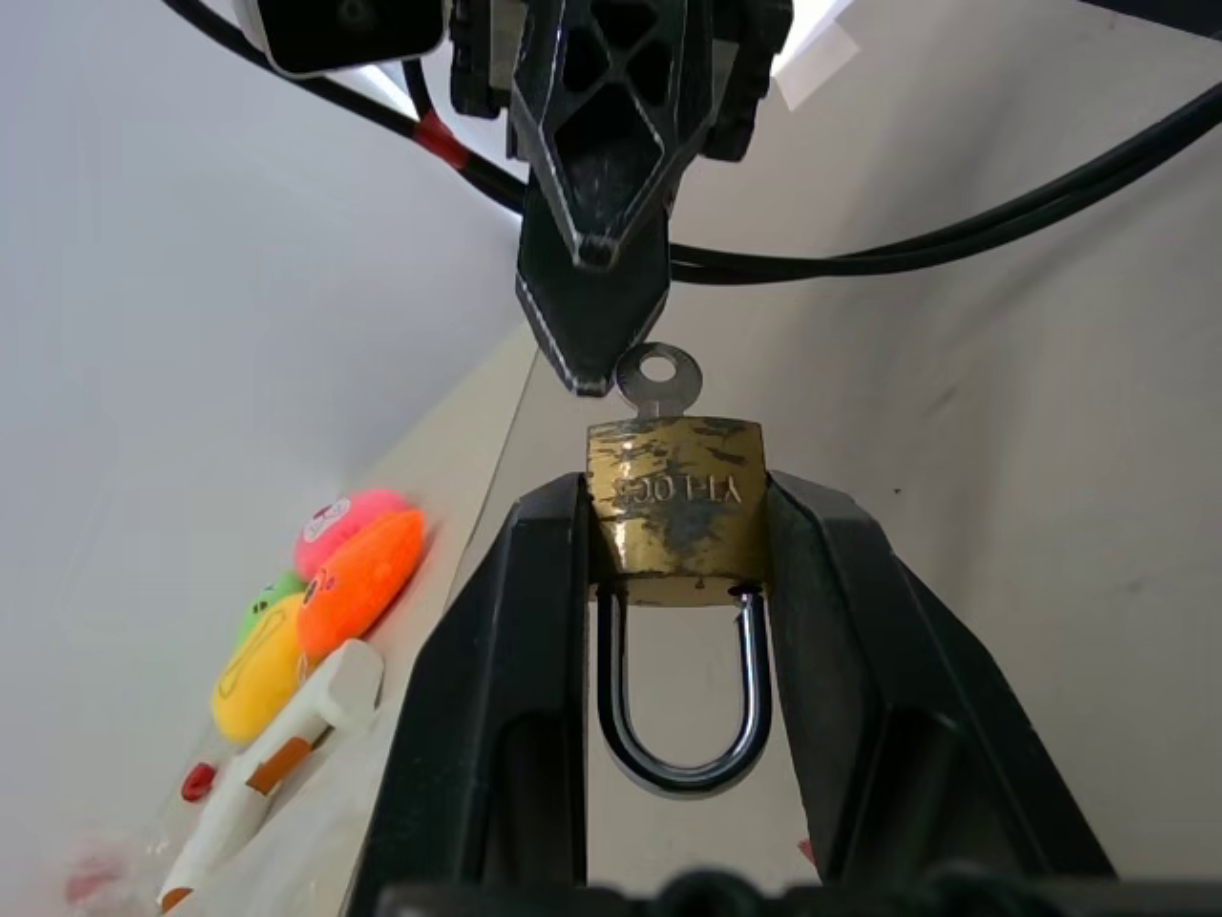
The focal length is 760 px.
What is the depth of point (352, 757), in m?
0.36
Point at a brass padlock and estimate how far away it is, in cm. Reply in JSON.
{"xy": [676, 482], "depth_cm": 8.9}
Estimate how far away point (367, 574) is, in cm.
46.0
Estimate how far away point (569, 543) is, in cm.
7.9
